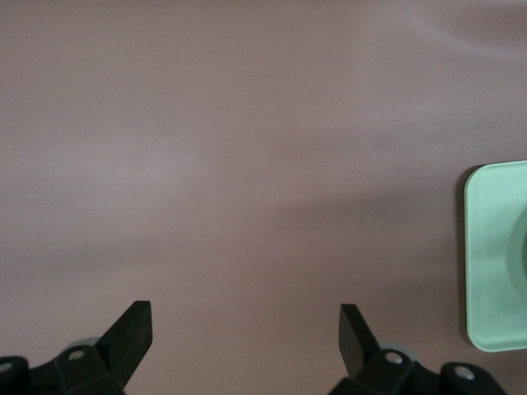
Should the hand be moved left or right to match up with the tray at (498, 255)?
Right.
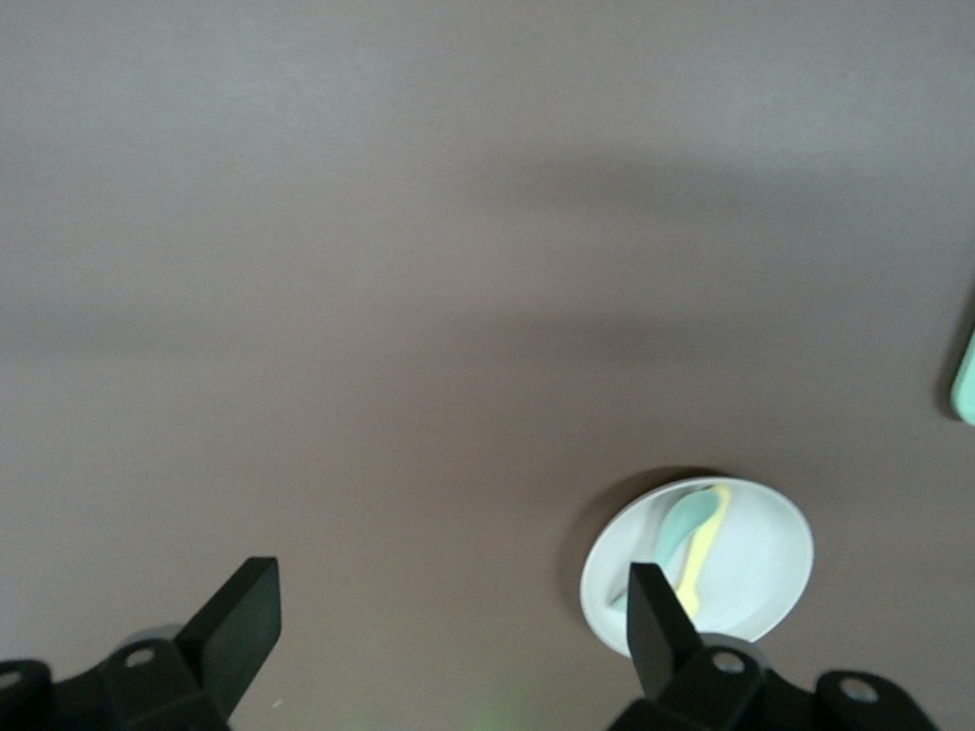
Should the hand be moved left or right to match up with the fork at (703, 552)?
Right.
